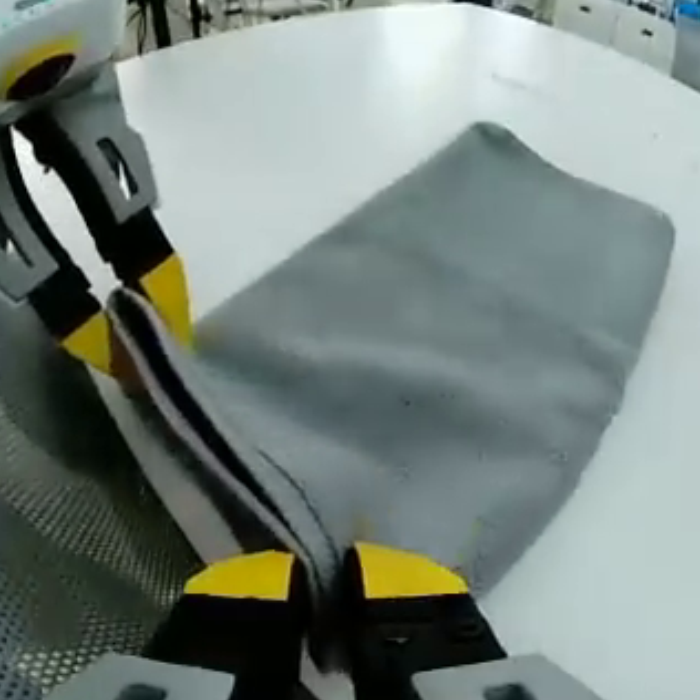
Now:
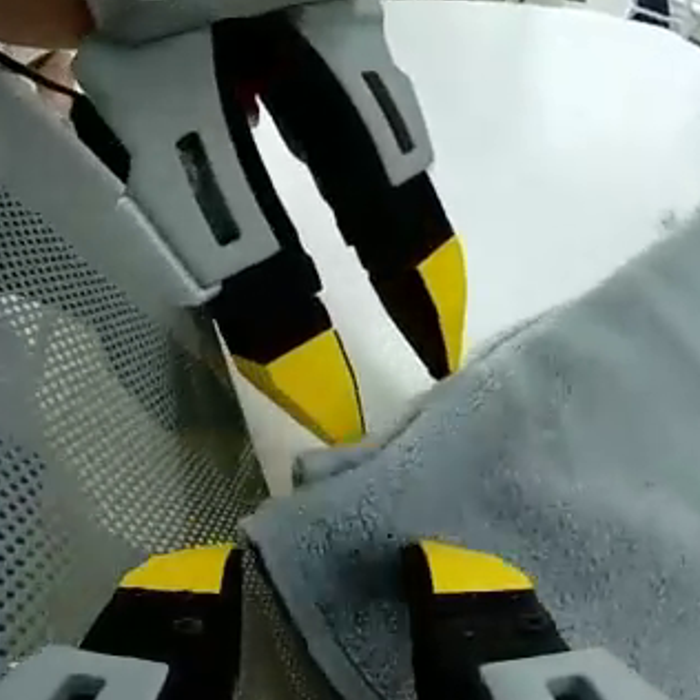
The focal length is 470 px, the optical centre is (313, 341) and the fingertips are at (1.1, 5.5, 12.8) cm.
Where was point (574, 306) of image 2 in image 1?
[316, 240]
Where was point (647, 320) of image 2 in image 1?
[391, 237]
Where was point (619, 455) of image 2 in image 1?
[364, 329]
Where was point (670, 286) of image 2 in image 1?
[414, 208]
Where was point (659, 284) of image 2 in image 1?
[402, 209]
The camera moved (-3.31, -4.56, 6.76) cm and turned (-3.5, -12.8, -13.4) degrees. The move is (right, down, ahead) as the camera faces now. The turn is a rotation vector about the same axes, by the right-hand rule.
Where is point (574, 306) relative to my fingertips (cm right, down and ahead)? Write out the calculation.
In image 1: (316, 240)
Lens distortion: too large to triangulate
Estimated depth ≈ 17.2 cm
Right of the camera ≈ 10.8 cm
Down from the camera ≈ -1.4 cm
Offset = (right, down, depth) - fingertips = (10.8, -1.4, 17.2) - (1.1, 5.5, 12.8) = (9.7, -6.9, 4.4) cm
Between the fingers? no
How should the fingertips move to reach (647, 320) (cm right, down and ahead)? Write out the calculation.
In image 1: (391, 237)
Lens distortion: too large to triangulate
Estimated depth ≈ 16.6 cm
Right of the camera ≈ 14.5 cm
Down from the camera ≈ -0.9 cm
Offset = (right, down, depth) - fingertips = (14.5, -0.9, 16.6) - (1.1, 5.5, 12.8) = (13.4, -6.4, 3.8) cm
Between the fingers? no
